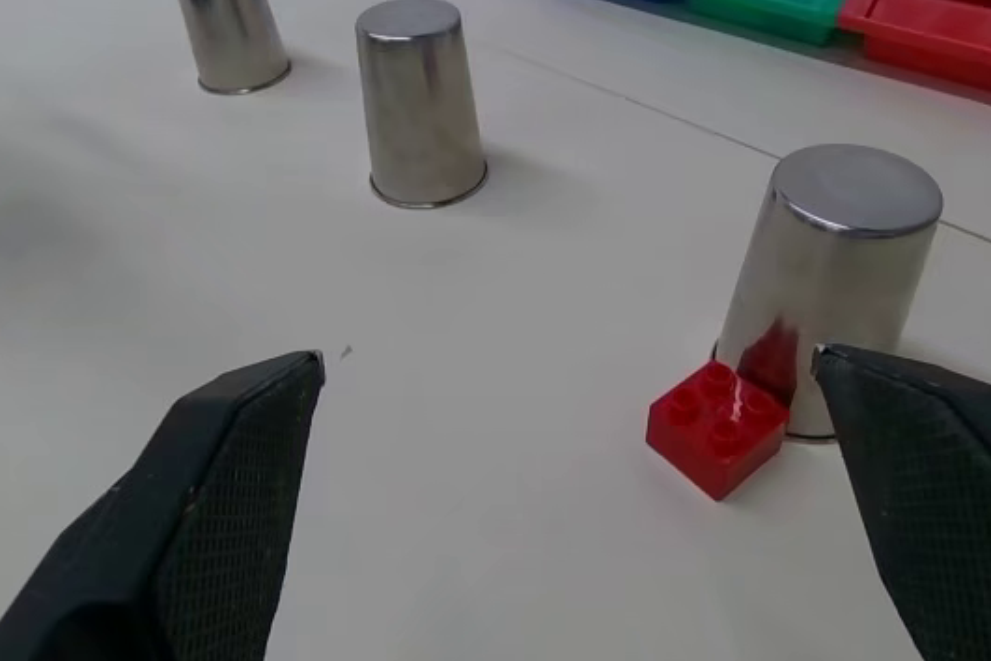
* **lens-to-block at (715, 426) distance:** 21 centimeters
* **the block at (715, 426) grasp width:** 3 centimeters
